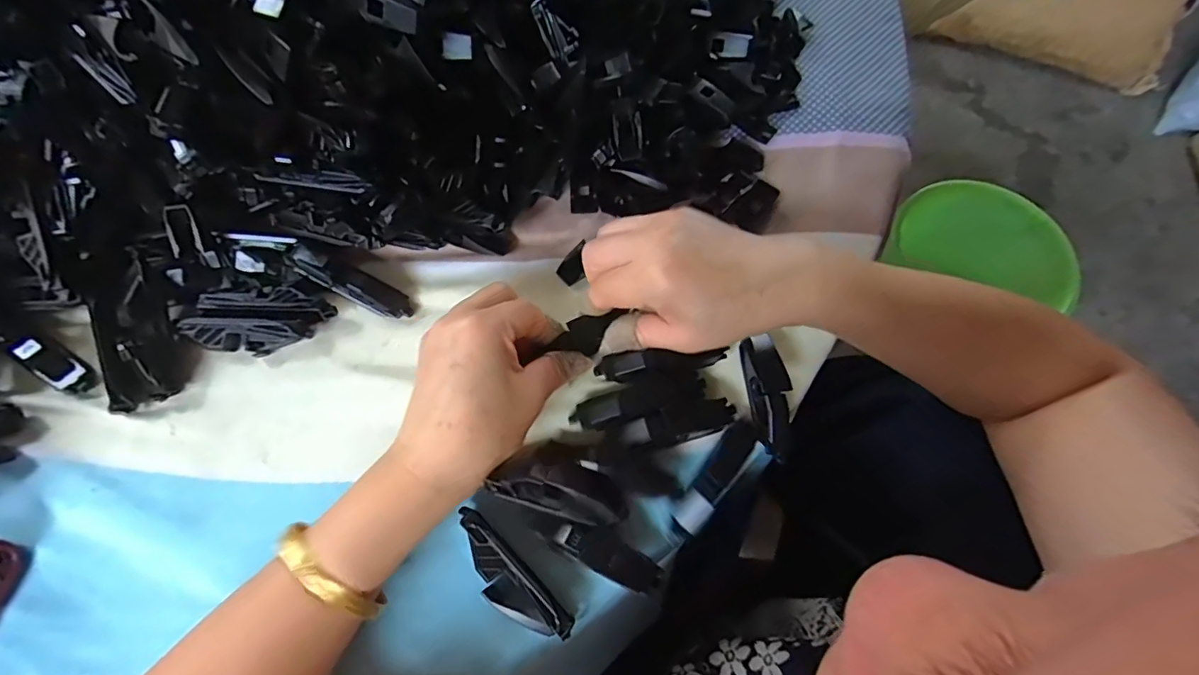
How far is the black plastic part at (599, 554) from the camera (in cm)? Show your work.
Edge pixels: (559, 525), (662, 586)
Real size ~ 6.2 cm
Size in the image = sqrt((662 - 559)**2 + (586 - 525)**2) = 120 px
Focal length ~ 520 px
Depth = focal length * real size / size in the image = 520 * 6.2 / 120 = 26.9 cm
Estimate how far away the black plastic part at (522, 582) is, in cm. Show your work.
Edge pixels: (458, 511), (570, 635)
Real size ~ 8.6 cm
Size in the image = sqrt((570 - 458)**2 + (635 - 511)**2) = 167 px
Depth = focal length * real size / size in the image = 520 * 8.6 / 167 = 26.8 cm
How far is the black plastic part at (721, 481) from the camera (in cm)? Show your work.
Edge pixels: (753, 425), (678, 527)
Real size ~ 7.1 cm
Size in the image = sqrt((753 - 678)**2 + (527 - 425)**2) = 127 px
Depth = focal length * real size / size in the image = 520 * 7.1 / 127 = 29.1 cm
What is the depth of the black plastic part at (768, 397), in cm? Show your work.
Edge pixels: (758, 335), (782, 459)
Real size ~ 7.5 cm
Size in the image = sqrt((782 - 758)**2 + (459 - 335)**2) = 126 px
Depth = focal length * real size / size in the image = 520 * 7.5 / 126 = 31.0 cm
